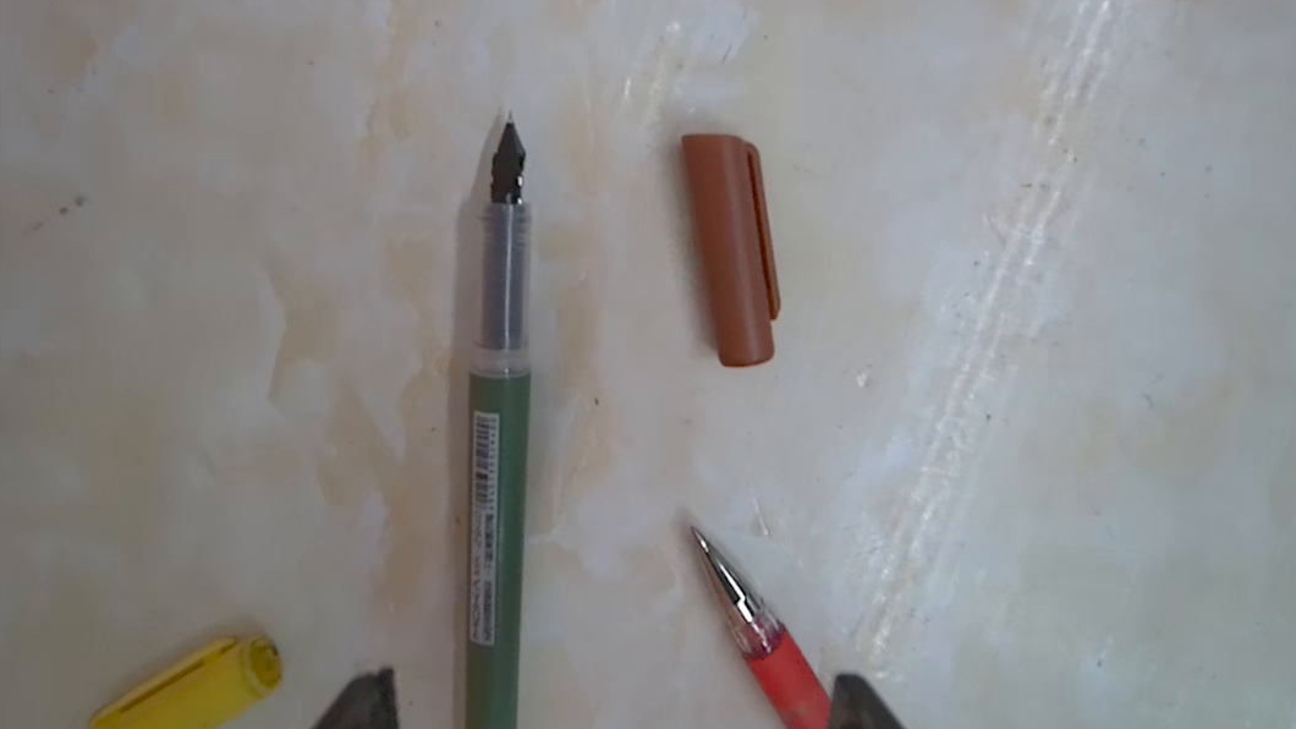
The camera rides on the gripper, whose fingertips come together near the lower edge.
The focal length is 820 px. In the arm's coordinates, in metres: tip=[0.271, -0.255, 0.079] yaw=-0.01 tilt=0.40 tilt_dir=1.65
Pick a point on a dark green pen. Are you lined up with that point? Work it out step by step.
Dark green pen: pixel (494, 494)
Spot straight below the gripper: (615, 484)
Offset right in the picture ≈ -0.023 m
Offset up in the picture ≈ 0.002 m
Picture right, in the arm's axes = (cos(yaw), sin(yaw)) = (cos(-0.01), sin(-0.01)) = (1.000, -0.010)
Picture up, in the arm's axes = (-sin(yaw), cos(yaw)) = (0.010, 1.000)
Move = offset right × picture right + offset up × picture up = -0.023 × (1.000, -0.010) + 0.002 × (0.010, 1.000) = (-0.023, 0.002) m
Target = tip + move = (0.271, -0.255) + (-0.023, 0.002) = (0.248, -0.253) m
Distance to move = √((-0.023)² + 0.002²) = 0.023 m
Lined up (within 0.02 m)? 0.023 ≥ 0.02, so no
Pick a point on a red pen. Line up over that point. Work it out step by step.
Red pen: pixel (768, 651)
Spot straight below the gripper: (615, 484)
Offset right in the picture ≈ 0.031 m
Offset up in the picture ≈ -0.029 m
Picture right, in the arm's axes = (cos(yaw), sin(yaw)) = (cos(-0.01), sin(-0.01)) = (1.000, -0.010)
Picture up, in the arm's axes = (-sin(yaw), cos(yaw)) = (0.010, 1.000)
Move = offset right × picture right + offset up × picture up = 0.031 × (1.000, -0.010) + (-0.029) × (0.010, 1.000) = (0.031, -0.029) m
Target = tip + move = (0.271, -0.255) + (0.031, -0.029) = (0.302, -0.284) m
Distance to move = √(0.031² + (-0.029)²) = 0.042 m
Lined up before the move (within 0.02 m)? 0.042 ≥ 0.02, so no
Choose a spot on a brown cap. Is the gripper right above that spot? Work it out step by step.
Brown cap: pixel (734, 250)
Spot straight below the gripper: (615, 484)
Offset right in the picture ≈ 0.023 m
Offset up in the picture ≈ 0.046 m
Picture right, in the arm's axes = (cos(yaw), sin(yaw)) = (cos(-0.01), sin(-0.01)) = (1.000, -0.010)
Picture up, in the arm's axes = (-sin(yaw), cos(yaw)) = (0.010, 1.000)
Move = offset right × picture right + offset up × picture up = 0.023 × (1.000, -0.010) + 0.046 × (0.010, 1.000) = (0.023, 0.046) m
Target = tip + move = (0.271, -0.255) + (0.023, 0.046) = (0.294, -0.209) m
Distance to move = √(0.023² + 0.046²) = 0.051 m
Lined up (within 0.02 m)? 0.051 ≥ 0.02, so no
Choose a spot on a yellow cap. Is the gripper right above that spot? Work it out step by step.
Yellow cap: pixel (175, 721)
Spot straight below the gripper: (615, 484)
Offset right in the picture ≈ -0.086 m
Offset up in the picture ≈ -0.041 m
Picture right, in the arm's axes = (cos(yaw), sin(yaw)) = (cos(-0.01), sin(-0.01)) = (1.000, -0.010)
Picture up, in the arm's axes = (-sin(yaw), cos(yaw)) = (0.010, 1.000)
Move = offset right × picture right + offset up × picture up = -0.086 × (1.000, -0.010) + (-0.041) × (0.010, 1.000) = (-0.086, -0.040) m
Target = tip + move = (0.271, -0.255) + (-0.086, -0.040) = (0.185, -0.295) m
Distance to move = √((-0.086)² + (-0.040)²) = 0.095 m
Lined up (within 0.02 m)? 0.095 ≥ 0.02, so no
